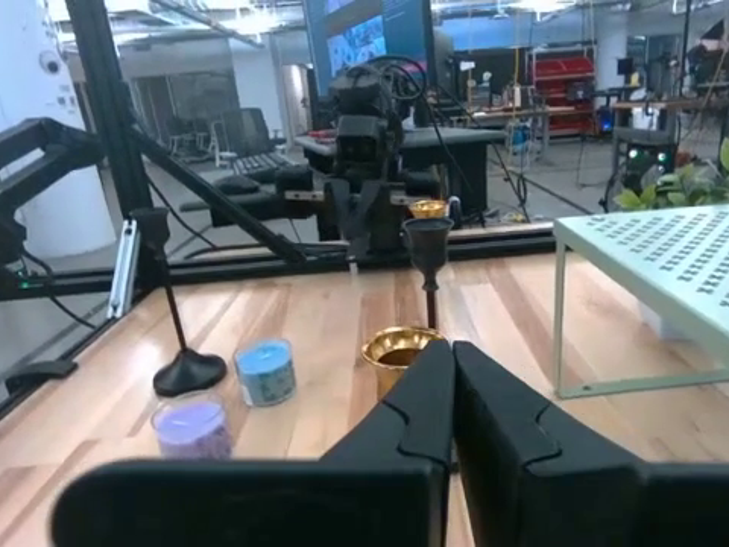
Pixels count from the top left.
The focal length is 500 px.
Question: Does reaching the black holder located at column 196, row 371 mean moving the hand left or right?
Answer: left

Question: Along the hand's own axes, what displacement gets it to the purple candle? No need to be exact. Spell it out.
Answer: one hundred sixty-seven millimetres left / one hundred sixty-nine millimetres down / one hundred ninety-nine millimetres forward

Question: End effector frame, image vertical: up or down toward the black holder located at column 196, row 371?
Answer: down

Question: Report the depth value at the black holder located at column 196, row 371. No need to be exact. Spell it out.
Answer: four hundred sixty-six millimetres

